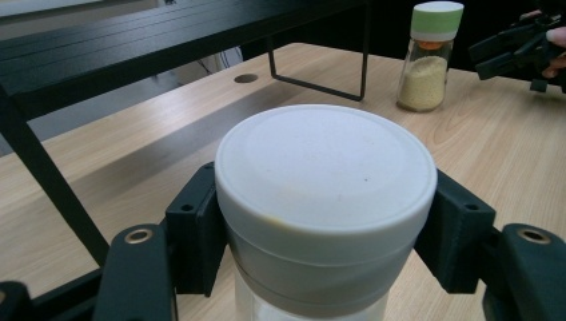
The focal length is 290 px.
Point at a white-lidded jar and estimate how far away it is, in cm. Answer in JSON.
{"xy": [325, 206], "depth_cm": 6.3}
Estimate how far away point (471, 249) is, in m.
0.072
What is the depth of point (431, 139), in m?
0.368
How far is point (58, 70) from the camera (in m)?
0.188
